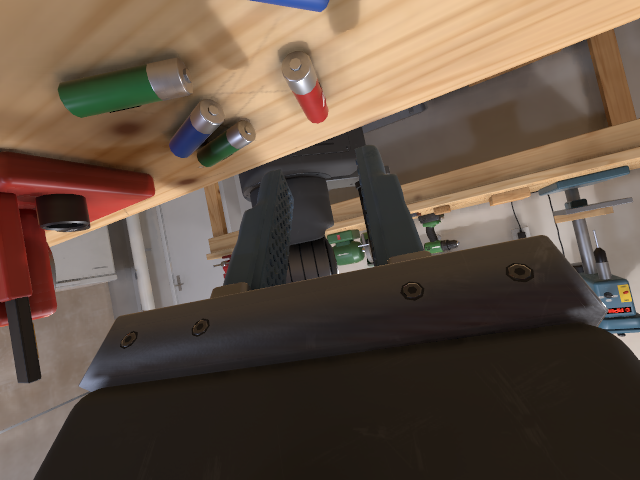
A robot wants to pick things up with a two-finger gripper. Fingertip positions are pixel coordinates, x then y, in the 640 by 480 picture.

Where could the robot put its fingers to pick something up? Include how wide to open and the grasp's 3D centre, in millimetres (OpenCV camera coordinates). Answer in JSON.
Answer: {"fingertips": [[35, 90], [212, 66]], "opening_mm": 70, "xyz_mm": [-80, -67, 122]}

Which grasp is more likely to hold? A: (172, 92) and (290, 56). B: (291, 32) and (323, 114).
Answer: B

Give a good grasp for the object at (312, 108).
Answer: [[275, 95], [342, 73]]

